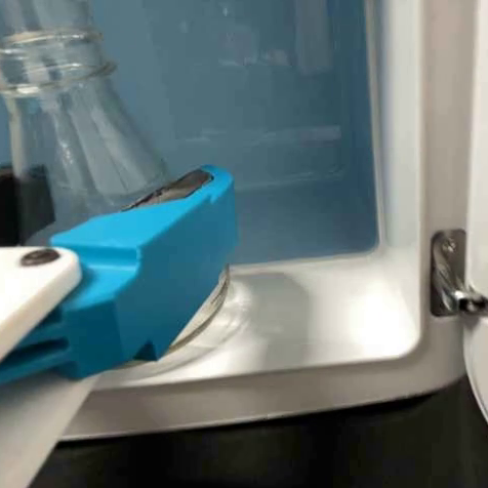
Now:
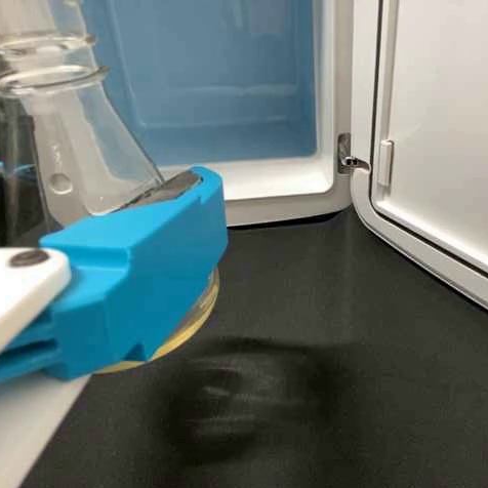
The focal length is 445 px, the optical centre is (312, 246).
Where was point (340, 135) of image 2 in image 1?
[437, 234]
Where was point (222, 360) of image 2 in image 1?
out of view
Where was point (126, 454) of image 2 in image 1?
out of view
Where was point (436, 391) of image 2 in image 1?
out of view
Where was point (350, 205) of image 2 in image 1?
[459, 382]
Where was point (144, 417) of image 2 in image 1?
out of view
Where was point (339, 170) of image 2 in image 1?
[435, 310]
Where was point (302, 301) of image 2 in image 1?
out of view
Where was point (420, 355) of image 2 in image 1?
out of view
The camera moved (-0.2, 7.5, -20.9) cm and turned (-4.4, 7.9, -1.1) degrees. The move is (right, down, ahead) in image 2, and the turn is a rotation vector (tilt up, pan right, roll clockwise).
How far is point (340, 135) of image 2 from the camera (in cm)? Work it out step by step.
In image 1: (437, 234)
Lens distortion: small
Corrected for the turn = (437, 234) rotated by (4.4, -7.9, 1.1) degrees = (374, 202)
Parallax in y = 202 − 135 = 67 px
Pixels from centre = 202 − 246 = -44 px
Depth = (focal length × move down − pixels from centre × move ahead) ÷ parallax = (445 × 7.5 − (-44) × (-20.9)) ÷ 67 = (3337.5 − 919.6) ÷ 67 = 2417.9 ÷ 67 = 36.1 cm
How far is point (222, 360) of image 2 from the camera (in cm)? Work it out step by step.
In image 1: out of view, so can't triangulate
Depth ≈ 26.0 cm
